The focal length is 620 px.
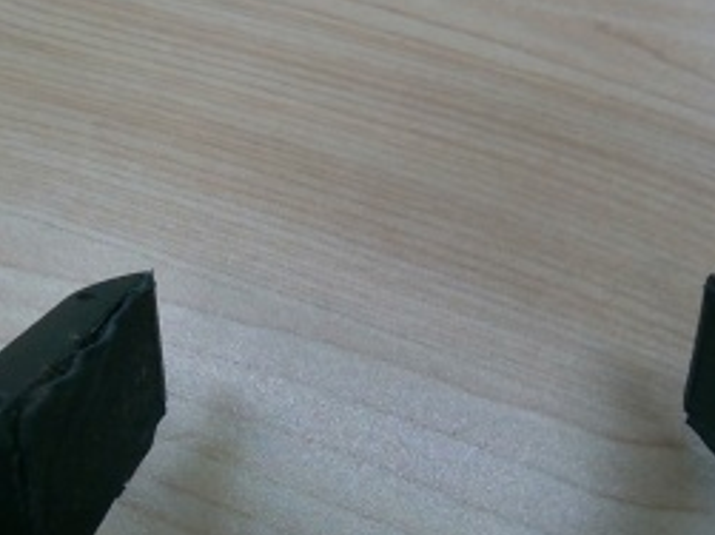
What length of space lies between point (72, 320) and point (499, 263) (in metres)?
0.08

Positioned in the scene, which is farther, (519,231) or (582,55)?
(582,55)

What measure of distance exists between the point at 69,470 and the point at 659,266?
106 mm

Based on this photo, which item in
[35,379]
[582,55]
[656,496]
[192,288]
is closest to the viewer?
[35,379]

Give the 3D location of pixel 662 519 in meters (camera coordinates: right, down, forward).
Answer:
(0.049, 0.040, 0.098)

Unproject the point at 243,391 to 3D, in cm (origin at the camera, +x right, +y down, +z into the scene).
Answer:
(-2.0, 2.2, 11.2)

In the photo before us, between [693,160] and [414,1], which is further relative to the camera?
[414,1]

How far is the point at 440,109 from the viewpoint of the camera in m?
0.14

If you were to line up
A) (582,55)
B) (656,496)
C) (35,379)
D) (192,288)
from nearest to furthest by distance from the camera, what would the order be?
(35,379) → (656,496) → (192,288) → (582,55)

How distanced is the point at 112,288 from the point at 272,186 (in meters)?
0.06

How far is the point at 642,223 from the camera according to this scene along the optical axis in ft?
0.41

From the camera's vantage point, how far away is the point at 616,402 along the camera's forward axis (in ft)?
0.35

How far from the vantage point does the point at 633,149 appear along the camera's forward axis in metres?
0.13

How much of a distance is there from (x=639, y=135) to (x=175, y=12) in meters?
0.12

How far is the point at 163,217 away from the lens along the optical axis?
0.13 m

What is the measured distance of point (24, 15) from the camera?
164 millimetres

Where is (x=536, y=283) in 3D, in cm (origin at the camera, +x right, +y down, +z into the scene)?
(3.5, 0.3, 11.9)

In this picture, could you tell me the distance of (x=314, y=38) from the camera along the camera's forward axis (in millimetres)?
154

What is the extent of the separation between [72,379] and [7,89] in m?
0.12

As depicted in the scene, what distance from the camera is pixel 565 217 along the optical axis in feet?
0.41

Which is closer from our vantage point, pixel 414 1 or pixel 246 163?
pixel 246 163

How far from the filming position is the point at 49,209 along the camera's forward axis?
13.3cm

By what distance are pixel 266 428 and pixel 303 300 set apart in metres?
0.03
